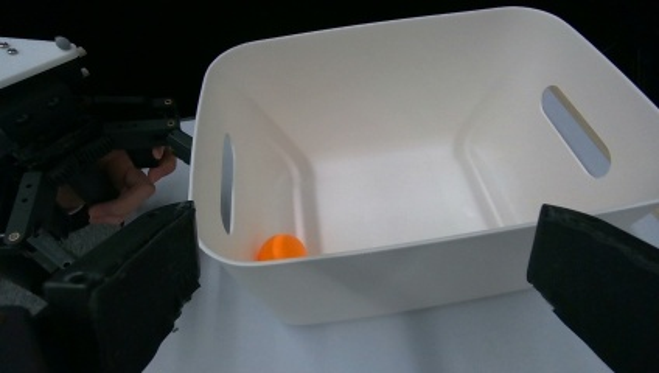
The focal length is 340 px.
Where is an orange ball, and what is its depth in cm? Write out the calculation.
Pixel: (282, 246)
Edges: (262, 248), (302, 244)
Size in pixels = sqrt((302 - 262)**2 + (248 - 244)**2) = 40 px
Actual size ~ 3.3 cm
Distance = focal length * actual size / size in pixels = 340 * 3.3 / 40 = 28.1 cm
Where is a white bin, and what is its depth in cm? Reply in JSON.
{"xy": [383, 149], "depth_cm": 35.9}
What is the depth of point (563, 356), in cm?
24.8
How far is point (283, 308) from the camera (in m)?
0.217
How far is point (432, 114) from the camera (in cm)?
33.6
